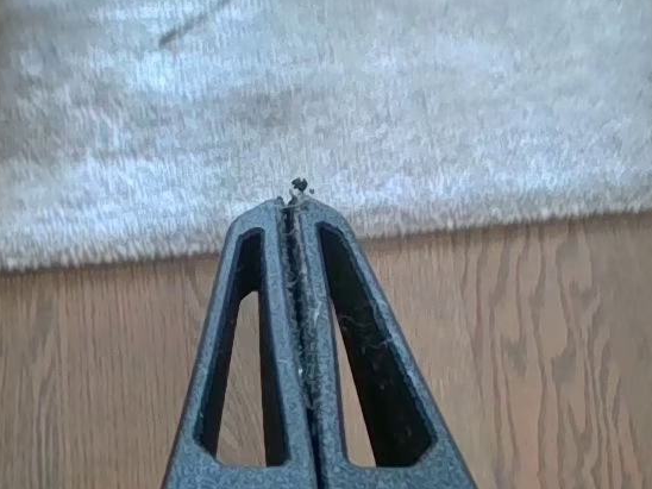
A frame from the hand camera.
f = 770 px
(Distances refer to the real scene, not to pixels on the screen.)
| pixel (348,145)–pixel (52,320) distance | 32.2 cm |
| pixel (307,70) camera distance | 76.6 cm |
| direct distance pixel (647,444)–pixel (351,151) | 35.8 cm |
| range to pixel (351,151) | 74.0 cm |
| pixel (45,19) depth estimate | 76.7 cm |
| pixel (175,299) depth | 68.9 cm |
